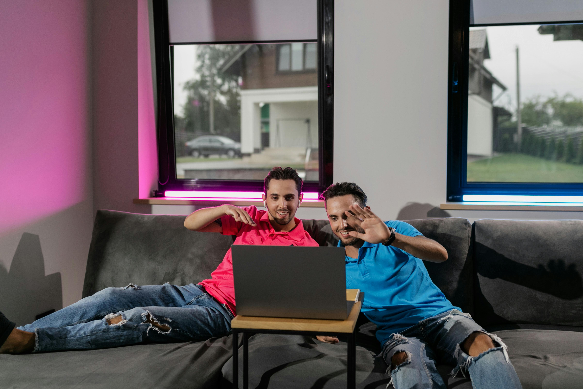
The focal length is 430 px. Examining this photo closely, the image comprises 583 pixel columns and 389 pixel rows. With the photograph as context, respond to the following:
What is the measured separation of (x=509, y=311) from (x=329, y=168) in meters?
1.24

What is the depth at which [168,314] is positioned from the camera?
170cm

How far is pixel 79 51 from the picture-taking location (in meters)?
2.58

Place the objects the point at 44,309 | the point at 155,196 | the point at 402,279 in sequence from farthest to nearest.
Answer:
the point at 155,196, the point at 44,309, the point at 402,279

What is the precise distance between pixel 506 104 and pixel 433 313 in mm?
1556

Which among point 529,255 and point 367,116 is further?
point 367,116

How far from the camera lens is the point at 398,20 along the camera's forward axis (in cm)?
239

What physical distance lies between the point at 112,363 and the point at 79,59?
6.22ft

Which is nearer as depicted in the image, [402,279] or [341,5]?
[402,279]

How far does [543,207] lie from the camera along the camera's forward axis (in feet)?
7.69

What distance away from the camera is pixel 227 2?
270cm

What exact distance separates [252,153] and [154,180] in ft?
2.23

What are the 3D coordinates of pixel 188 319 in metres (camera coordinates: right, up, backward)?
(-0.42, -0.50, -1.72)

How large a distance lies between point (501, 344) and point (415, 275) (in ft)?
1.39

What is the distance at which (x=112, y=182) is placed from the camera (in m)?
2.70

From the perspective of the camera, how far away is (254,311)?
125 cm

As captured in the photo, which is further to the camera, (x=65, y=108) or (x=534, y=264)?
(x=65, y=108)

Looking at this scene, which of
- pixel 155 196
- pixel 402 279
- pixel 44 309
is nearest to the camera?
pixel 402 279

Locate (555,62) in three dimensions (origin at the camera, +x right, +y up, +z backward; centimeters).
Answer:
(154, 77, -250)

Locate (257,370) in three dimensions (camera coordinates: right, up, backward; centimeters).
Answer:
(-12, -61, -149)

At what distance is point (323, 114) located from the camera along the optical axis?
2633 millimetres

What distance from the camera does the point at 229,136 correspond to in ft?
9.34

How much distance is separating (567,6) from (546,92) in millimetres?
478
